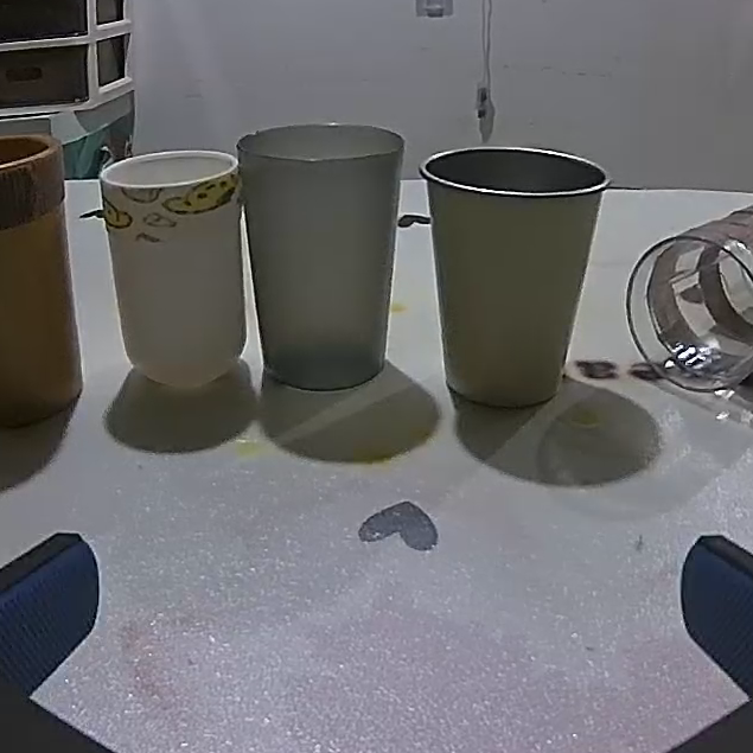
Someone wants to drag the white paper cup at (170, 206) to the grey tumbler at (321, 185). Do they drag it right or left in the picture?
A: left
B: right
B
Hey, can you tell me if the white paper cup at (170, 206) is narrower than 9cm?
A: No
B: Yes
B
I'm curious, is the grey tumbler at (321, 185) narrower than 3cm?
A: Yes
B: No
B
